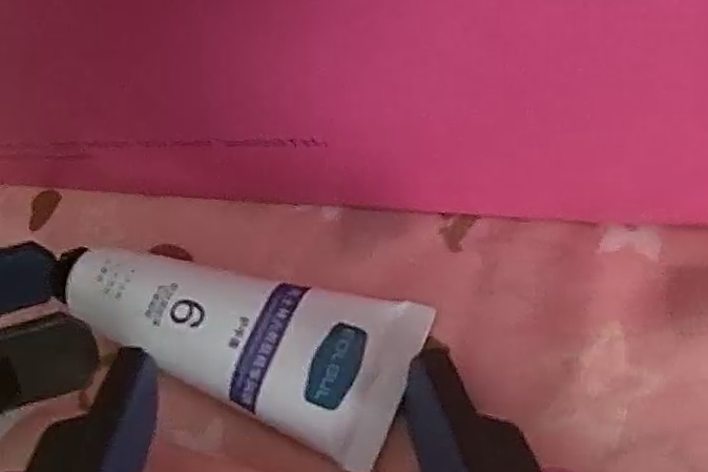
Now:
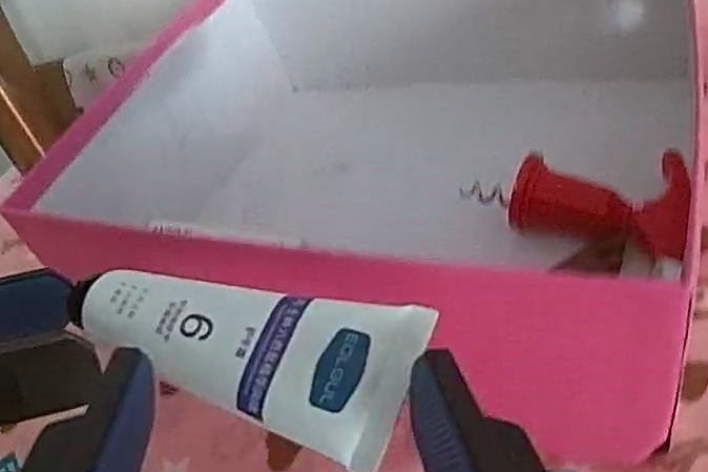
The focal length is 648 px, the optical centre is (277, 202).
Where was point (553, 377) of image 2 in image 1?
[551, 22]
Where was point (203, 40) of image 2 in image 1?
out of view
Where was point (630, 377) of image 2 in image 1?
out of view
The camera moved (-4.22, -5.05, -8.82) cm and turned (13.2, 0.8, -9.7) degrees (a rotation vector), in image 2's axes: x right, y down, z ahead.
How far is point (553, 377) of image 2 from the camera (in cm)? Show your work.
Match in image 1: (551, 22)
Lens distortion: too large to triangulate
Estimated depth: about 17.2 cm
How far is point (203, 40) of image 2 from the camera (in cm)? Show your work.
Match in image 1: out of view, so can't triangulate
Estimated depth: about 40.6 cm
